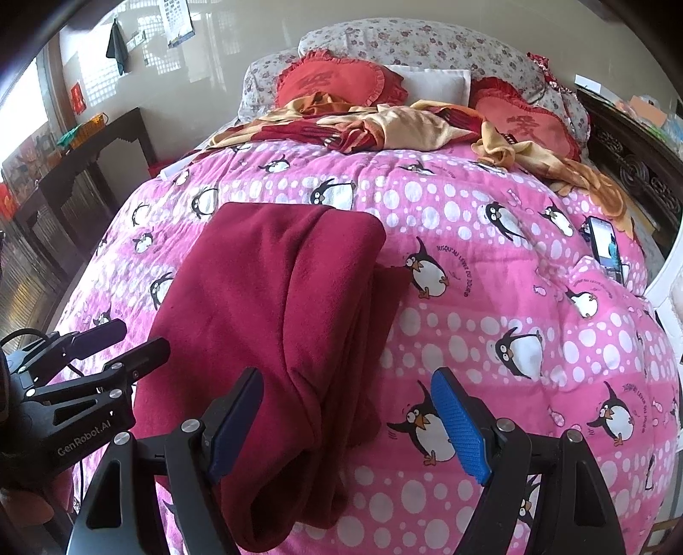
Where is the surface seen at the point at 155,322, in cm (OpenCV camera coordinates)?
(-15.2, 1.6, 17.3)

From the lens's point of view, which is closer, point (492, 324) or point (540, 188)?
point (492, 324)

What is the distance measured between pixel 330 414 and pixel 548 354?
19.7 centimetres

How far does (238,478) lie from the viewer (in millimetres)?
102

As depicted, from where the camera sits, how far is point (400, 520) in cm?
13.1

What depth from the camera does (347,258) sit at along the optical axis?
0.164 m

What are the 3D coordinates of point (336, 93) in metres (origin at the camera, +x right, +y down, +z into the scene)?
(-0.018, -0.555, 0.533)

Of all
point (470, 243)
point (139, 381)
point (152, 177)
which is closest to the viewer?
point (139, 381)

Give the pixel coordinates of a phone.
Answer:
[606,251]

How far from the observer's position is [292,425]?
4.77 inches

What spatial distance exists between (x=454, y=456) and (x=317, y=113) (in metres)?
0.659

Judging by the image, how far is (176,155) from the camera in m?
1.239

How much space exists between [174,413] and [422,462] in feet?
0.554

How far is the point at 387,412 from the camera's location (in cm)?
17.8

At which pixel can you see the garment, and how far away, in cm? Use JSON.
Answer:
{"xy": [277, 308], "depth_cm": 16.4}

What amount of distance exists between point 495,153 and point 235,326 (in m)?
0.420

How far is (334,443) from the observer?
0.139 metres

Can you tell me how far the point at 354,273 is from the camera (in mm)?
159

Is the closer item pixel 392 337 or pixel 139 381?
pixel 139 381

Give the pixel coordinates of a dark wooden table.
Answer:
(85,162)
